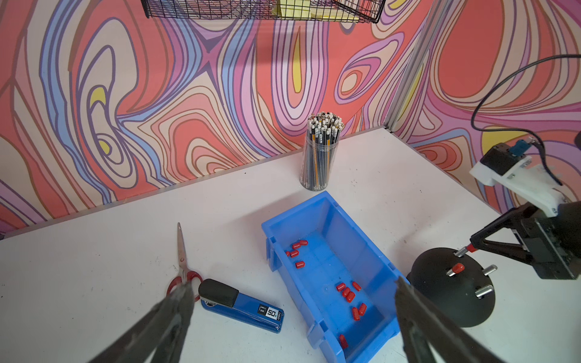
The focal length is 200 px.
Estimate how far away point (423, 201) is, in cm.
56.9
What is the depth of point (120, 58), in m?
0.372
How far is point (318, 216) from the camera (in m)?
0.448
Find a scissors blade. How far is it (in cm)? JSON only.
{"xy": [182, 260], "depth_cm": 41.8}
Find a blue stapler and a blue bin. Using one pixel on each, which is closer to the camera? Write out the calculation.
Blue stapler: pixel (222, 300), depth ~ 32.5 cm
Blue bin: pixel (342, 256), depth ~ 43.7 cm
Depths: 32.5 < 43.7
Answer: blue stapler
